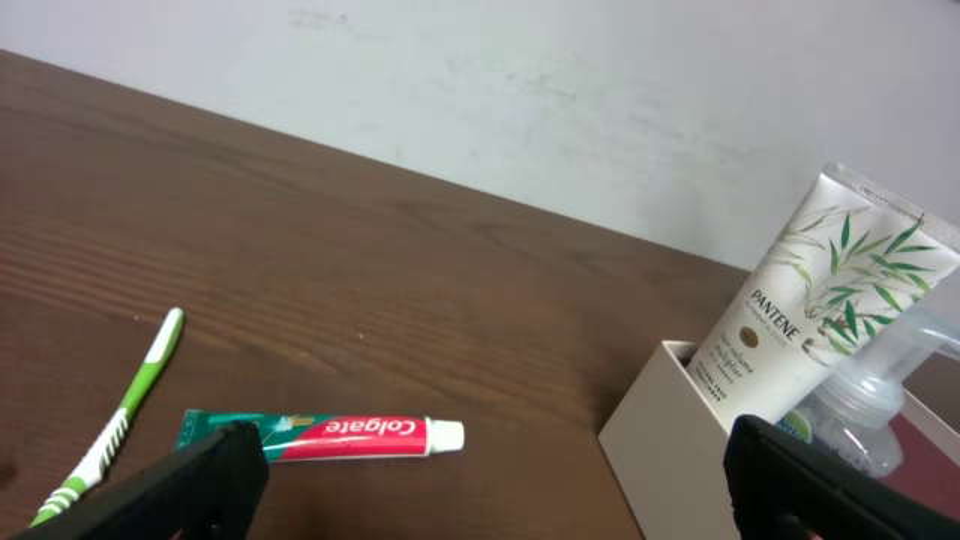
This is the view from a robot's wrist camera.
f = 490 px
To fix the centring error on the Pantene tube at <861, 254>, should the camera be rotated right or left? Right
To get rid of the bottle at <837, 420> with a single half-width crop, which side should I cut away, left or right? Right
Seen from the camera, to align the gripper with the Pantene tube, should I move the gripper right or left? Right
